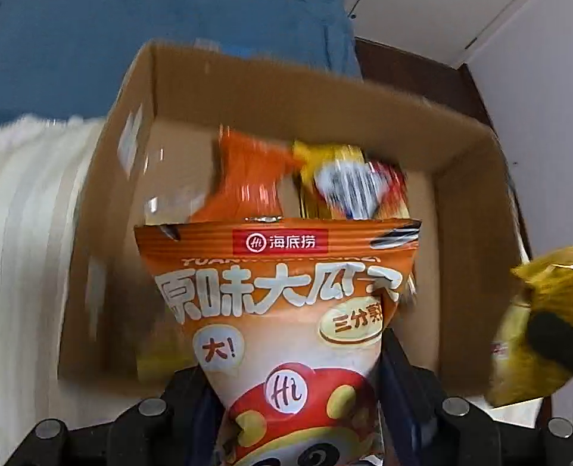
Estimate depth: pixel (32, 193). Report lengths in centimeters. Around 27.9cm.
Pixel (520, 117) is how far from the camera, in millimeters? Somewhere near 1663mm.
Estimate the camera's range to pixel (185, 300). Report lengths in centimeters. It's 8.7cm away.
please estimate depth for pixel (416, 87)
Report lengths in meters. That's 1.745m.
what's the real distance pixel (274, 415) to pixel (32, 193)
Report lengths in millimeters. The distance is about 316mm.
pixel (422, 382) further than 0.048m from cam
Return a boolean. True
